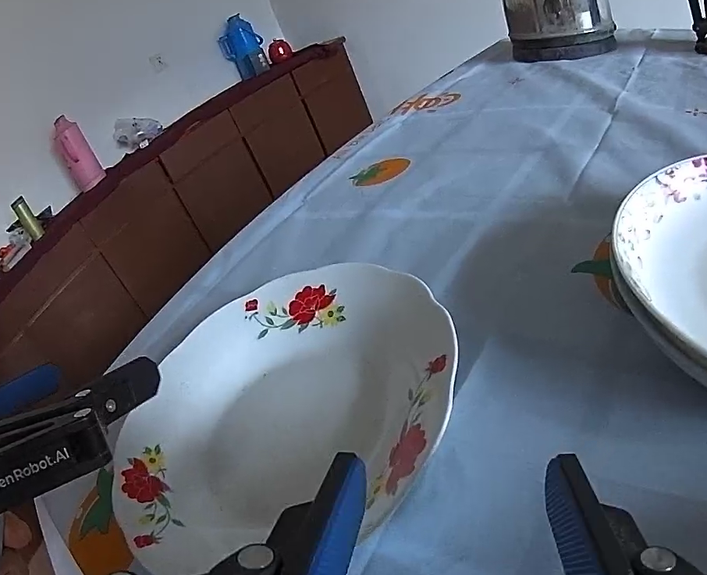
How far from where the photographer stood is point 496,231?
28.1cm

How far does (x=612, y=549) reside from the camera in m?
0.063

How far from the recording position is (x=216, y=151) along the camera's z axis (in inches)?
77.28

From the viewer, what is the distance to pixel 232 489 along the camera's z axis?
7.95 inches

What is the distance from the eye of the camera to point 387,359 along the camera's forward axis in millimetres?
215

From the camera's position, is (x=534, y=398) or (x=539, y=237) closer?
(x=534, y=398)

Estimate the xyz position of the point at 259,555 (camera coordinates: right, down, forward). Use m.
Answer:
(-0.019, 0.047, 0.075)

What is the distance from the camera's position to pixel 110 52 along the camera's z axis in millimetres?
1902

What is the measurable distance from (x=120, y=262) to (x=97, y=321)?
240 millimetres

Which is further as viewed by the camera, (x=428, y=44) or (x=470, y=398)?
(x=428, y=44)

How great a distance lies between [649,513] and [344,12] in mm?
2616

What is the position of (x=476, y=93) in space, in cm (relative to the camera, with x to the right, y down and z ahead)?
(13.8, -23.8, 53.3)

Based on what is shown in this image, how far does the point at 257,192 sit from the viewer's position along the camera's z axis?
2.152 m

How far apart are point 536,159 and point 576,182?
55 millimetres

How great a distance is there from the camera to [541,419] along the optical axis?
16.9 cm

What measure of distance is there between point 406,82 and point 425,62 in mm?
177

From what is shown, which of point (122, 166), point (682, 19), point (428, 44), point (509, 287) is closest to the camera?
point (509, 287)

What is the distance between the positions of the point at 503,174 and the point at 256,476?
0.876 ft

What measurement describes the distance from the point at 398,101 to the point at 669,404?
8.224 ft

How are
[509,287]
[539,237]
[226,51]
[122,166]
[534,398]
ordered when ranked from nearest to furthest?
[534,398], [509,287], [539,237], [122,166], [226,51]

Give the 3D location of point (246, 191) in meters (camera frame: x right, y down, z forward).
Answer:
(-0.491, -0.436, 2.113)

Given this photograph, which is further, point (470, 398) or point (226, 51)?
point (226, 51)

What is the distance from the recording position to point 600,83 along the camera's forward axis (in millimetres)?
443
